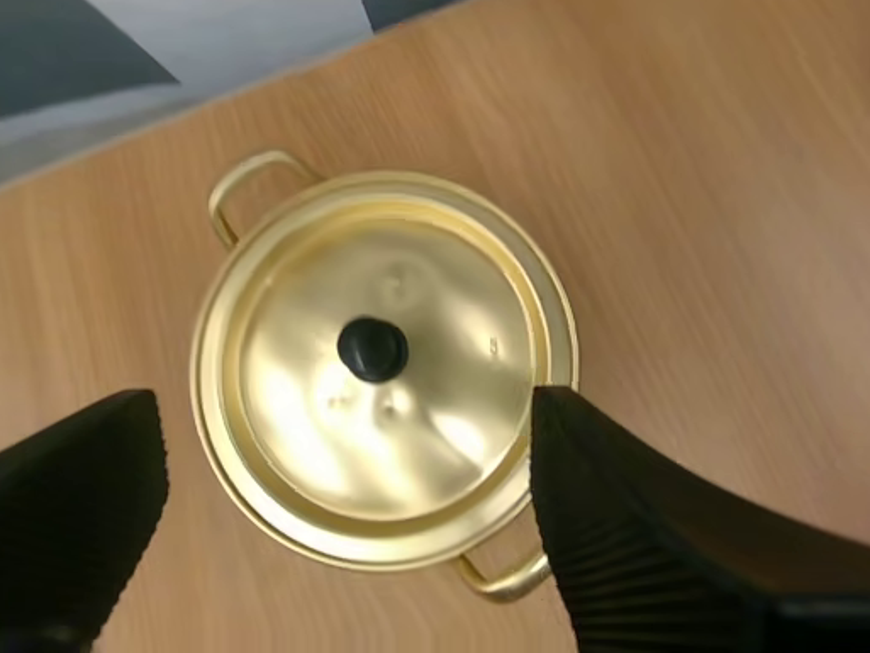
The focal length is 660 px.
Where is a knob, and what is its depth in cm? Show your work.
Pixel: (373, 348)
Opposite edges: (348, 323), (398, 373)
Span in pixels = sqrt((398 - 348)^2 + (373 - 323)^2) = 71 px
Actual span ≈ 2.9 cm
Depth = focal length * actual span / span in pixels = 660 * 2.9 / 71 = 27.0 cm
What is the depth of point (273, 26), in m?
0.40
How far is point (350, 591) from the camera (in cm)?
33.2
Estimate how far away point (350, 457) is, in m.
0.29
